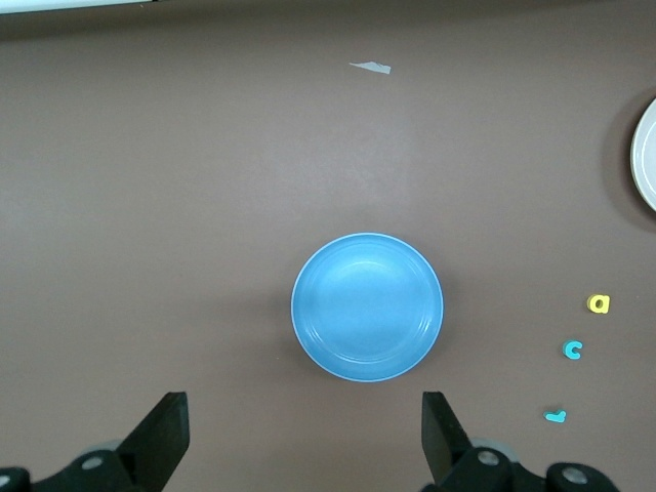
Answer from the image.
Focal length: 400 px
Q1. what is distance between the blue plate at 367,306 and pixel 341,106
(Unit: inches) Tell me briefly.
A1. Straight line: 10.7 inches.

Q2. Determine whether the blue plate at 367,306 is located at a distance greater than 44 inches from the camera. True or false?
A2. False.

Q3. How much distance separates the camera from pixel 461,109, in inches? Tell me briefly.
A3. About 20.6 inches from the camera.

